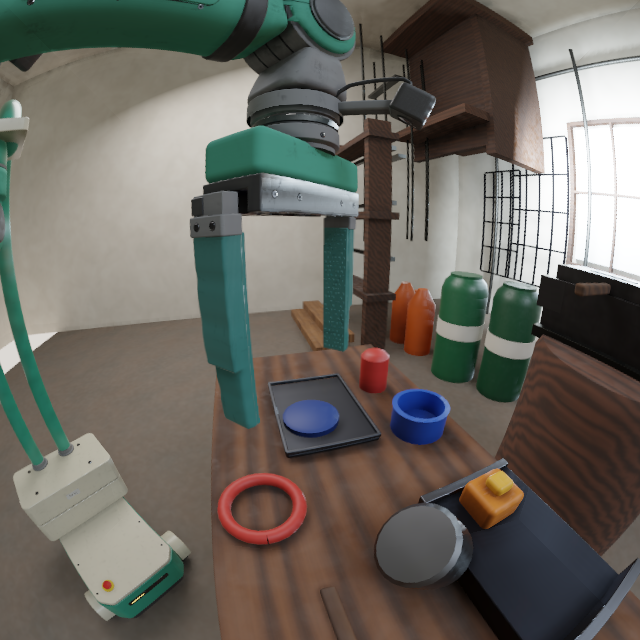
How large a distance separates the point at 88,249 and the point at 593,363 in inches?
184.87

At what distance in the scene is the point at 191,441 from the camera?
1522 millimetres

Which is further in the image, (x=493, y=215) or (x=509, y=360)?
(x=493, y=215)

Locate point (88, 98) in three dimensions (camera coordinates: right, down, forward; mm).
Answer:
(-3159, -3023, 2293)

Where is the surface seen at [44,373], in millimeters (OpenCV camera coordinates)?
(-2817, 547, 2040)

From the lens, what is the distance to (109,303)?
331.3cm

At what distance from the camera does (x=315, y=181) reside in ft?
0.578

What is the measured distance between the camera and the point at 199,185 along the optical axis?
3227 millimetres

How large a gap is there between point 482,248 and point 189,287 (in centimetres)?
416.3

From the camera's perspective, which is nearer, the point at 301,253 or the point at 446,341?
the point at 446,341

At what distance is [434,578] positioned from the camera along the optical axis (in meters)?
0.170

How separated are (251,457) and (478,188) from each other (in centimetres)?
476.1

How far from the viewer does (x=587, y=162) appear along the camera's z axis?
184.8cm

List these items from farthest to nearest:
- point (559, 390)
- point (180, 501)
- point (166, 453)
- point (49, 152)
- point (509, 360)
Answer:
point (49, 152)
point (509, 360)
point (166, 453)
point (180, 501)
point (559, 390)

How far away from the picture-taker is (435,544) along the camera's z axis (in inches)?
7.71

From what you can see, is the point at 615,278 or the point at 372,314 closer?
the point at 615,278

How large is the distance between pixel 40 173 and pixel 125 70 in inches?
72.52

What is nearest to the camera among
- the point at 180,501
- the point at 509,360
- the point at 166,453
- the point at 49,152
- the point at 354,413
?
the point at 354,413

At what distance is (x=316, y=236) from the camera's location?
12.640 feet

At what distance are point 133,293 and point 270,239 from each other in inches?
78.71

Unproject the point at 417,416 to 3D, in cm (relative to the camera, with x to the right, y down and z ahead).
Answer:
(18.0, 17.8, 50.5)

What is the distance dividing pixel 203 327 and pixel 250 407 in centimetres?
5.6

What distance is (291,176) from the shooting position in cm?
15.4
